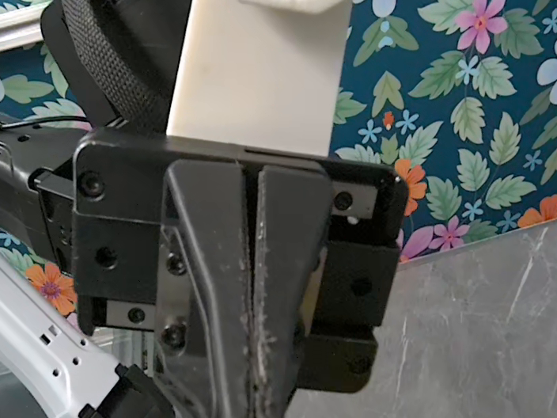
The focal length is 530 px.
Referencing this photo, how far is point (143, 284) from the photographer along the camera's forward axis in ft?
0.545

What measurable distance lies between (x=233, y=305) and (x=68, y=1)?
0.531ft

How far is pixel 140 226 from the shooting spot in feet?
0.515

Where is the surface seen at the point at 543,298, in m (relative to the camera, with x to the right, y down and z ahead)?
(0.318, 0.108, 0.664)

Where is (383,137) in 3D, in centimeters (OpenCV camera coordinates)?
(14.0, -8.4, 76.5)

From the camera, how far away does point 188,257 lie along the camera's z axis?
124 mm

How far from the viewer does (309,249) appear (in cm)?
12.9

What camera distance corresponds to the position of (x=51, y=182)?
26.7cm

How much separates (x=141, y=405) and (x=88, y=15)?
1.044ft

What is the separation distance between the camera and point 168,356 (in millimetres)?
147

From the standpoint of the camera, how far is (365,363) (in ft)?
0.581

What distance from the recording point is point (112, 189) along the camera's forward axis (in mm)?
148

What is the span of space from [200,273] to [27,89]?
1.982 feet

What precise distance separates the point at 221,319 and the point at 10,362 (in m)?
0.362

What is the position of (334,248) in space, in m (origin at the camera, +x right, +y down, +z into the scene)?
(0.017, 0.013, 0.171)

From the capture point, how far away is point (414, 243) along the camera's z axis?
2.782 ft

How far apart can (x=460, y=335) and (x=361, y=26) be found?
0.368 metres
